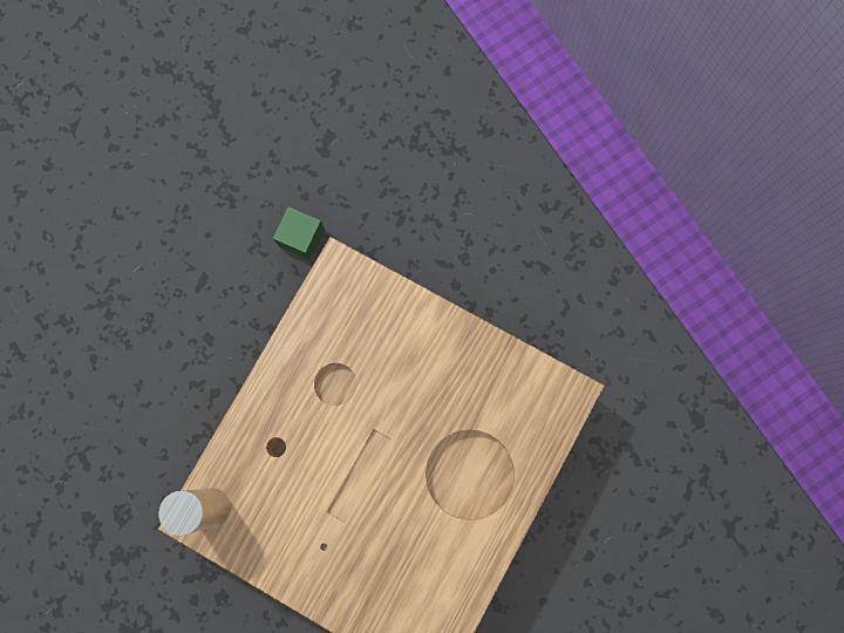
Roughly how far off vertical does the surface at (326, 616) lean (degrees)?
90°

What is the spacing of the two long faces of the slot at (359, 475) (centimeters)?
1.2 cm

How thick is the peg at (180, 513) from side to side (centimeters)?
2.2 cm

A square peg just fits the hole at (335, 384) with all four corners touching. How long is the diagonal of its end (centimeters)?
2.5 cm

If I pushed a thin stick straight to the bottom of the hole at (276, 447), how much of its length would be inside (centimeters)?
1.8 cm

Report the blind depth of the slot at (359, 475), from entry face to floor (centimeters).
0.3 cm

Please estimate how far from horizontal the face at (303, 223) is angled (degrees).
0°

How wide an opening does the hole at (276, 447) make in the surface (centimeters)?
1.2 cm

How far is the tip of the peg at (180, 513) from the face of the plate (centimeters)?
6.2 cm

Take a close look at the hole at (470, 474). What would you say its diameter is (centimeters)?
5.1 cm

